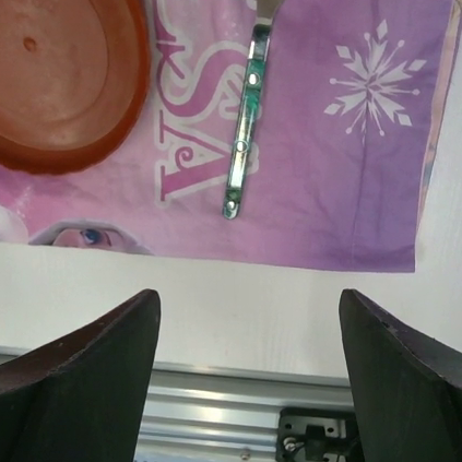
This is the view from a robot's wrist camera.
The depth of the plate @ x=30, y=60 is 290mm.
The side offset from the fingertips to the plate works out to 152mm left.
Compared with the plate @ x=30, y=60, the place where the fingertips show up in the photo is lower.
